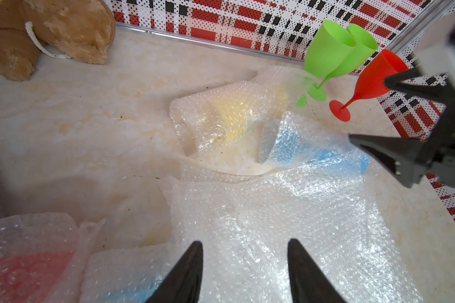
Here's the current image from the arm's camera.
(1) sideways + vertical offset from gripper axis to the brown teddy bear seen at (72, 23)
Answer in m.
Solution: Go 0.258 meters left and 0.126 meters up.
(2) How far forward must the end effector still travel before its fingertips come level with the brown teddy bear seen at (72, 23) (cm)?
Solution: 25.4 centimeters or so.
